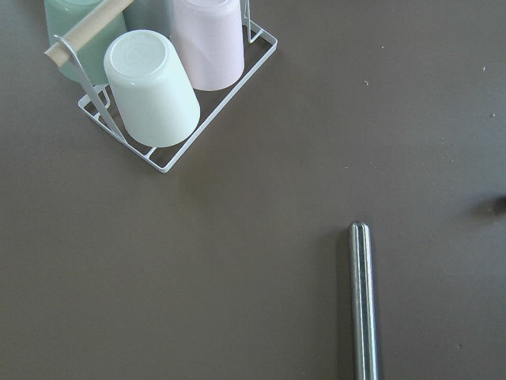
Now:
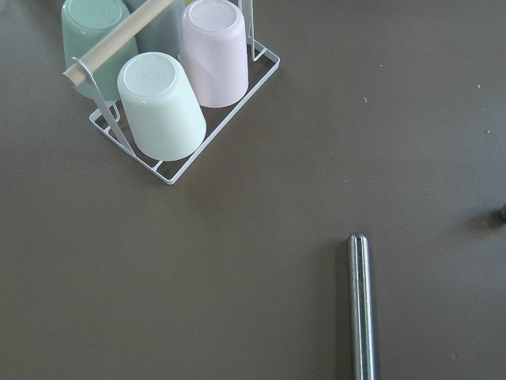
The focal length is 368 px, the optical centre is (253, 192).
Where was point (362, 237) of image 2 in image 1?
[364, 226]
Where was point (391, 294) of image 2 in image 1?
[394, 284]
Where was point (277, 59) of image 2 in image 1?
[275, 41]
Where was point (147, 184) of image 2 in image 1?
[140, 173]
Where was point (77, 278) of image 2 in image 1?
[69, 270]
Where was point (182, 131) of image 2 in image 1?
[174, 115]
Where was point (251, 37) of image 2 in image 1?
[247, 18]
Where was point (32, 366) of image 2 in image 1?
[22, 361]
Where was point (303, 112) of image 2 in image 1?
[301, 95]
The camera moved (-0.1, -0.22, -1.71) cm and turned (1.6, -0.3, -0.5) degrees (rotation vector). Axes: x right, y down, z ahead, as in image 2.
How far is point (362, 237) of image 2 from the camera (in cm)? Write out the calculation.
In image 1: (364, 226)
Lens distortion: small
Without the rotation = (364, 226) rotated by (-1.6, 0.3, 0.5) degrees = (366, 237)
Parallax in x = 366 − 362 = 4 px, too small to triangulate
Depth by eye ≈ 43.2 cm
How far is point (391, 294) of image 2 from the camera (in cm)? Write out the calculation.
In image 1: (394, 284)
Lens distortion: small
Without the rotation = (394, 284) rotated by (-1.6, 0.3, 0.5) degrees = (396, 296)
Parallax in x = 396 − 391 = 5 px, too small to triangulate
Depth by eye ≈ 43.4 cm
